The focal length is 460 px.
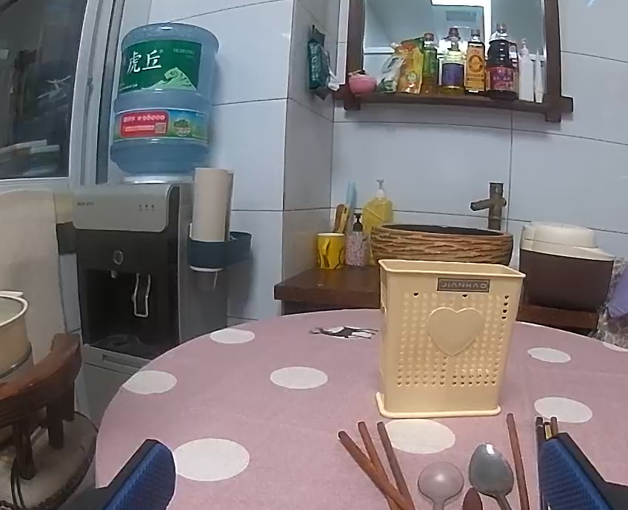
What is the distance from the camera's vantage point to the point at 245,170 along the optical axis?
1200 millimetres

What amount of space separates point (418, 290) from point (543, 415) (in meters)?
0.207

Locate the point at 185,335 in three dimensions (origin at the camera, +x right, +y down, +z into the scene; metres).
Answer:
(-0.312, 0.188, 1.054)

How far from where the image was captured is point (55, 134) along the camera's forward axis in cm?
107.4

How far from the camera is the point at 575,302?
2.941ft

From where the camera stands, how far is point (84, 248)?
41.29 inches

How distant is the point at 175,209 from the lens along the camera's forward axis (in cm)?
98.1

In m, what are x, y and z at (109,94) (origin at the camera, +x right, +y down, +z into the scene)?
(-0.591, -0.474, 1.162)

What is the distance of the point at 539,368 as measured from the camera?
0.561 metres

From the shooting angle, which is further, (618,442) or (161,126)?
(161,126)

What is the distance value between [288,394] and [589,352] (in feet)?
1.629

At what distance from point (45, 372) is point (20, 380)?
40 millimetres

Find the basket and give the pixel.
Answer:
(447,348)

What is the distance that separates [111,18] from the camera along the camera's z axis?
1115mm

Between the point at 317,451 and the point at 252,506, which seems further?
the point at 317,451

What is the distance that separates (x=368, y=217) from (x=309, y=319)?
0.688 metres

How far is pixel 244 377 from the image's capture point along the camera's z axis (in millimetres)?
541

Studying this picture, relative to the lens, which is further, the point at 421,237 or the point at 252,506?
the point at 421,237
